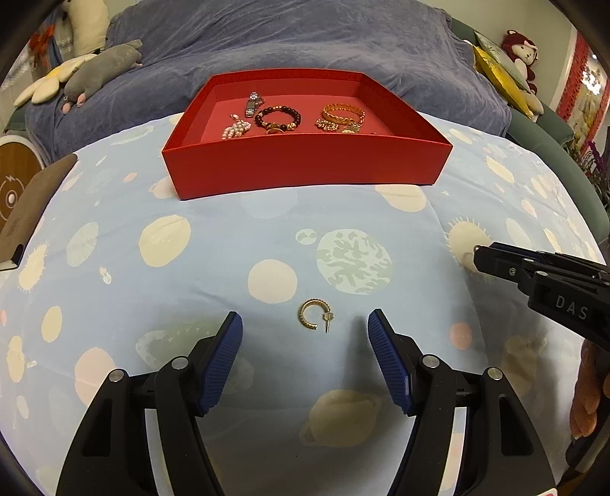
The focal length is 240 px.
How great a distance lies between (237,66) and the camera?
20.77 inches

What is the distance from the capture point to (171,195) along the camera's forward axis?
0.578 ft

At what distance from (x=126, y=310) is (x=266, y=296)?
0.097 m

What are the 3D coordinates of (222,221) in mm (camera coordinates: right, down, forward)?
(-61, -25, 163)

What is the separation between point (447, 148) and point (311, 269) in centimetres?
16.1

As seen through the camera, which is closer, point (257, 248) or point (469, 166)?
point (257, 248)

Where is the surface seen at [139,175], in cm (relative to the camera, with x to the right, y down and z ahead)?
(-17.4, -8.4, 19.1)

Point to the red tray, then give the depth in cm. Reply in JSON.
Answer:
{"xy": [305, 168], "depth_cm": 17.3}

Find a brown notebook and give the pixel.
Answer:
(23,214)

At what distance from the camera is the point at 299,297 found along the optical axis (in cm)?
13.6

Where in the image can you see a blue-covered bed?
(305, 42)

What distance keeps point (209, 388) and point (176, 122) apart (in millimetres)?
339

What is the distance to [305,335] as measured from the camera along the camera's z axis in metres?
0.124

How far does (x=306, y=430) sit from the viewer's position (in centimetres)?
9.5

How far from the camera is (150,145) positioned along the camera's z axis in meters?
0.225

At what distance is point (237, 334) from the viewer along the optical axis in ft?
0.361

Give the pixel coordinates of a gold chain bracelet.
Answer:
(343, 115)

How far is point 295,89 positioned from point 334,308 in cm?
33.9

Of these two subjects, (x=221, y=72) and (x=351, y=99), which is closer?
(x=351, y=99)

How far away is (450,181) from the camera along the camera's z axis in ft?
0.708

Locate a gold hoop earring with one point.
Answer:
(313,315)

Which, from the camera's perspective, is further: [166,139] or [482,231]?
[166,139]

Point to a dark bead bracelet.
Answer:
(277, 118)
